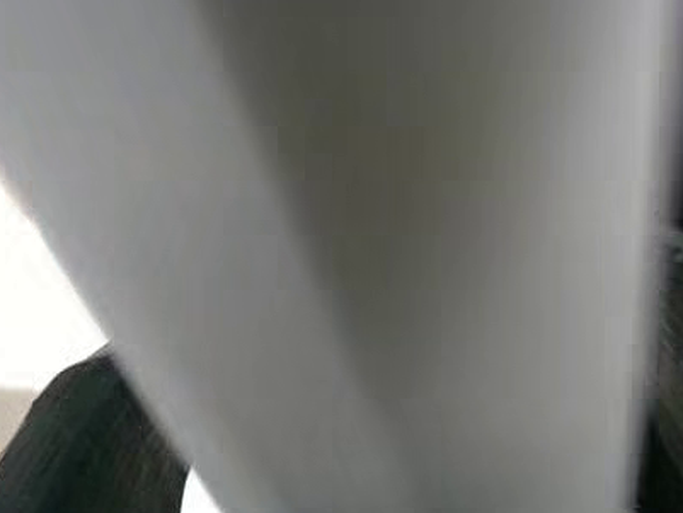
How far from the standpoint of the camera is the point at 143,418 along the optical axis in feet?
0.238

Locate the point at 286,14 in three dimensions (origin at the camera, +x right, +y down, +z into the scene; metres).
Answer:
(-0.005, -0.021, 0.060)

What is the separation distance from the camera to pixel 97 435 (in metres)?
0.068

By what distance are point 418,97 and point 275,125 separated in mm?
13

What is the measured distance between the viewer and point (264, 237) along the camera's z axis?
0.067 metres

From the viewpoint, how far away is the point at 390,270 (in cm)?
6.6

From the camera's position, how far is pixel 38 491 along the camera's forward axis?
61 millimetres

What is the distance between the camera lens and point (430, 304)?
0.067 m

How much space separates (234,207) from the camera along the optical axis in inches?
2.65

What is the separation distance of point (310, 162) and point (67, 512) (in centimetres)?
3.8

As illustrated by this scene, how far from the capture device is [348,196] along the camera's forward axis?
6.4 cm

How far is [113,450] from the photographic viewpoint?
0.068m

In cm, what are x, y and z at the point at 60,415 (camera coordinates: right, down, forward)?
(-2.8, 1.6, 6.8)

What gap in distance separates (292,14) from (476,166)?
0.022 m

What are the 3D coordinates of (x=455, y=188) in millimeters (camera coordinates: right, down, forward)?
(11, -6, 65)
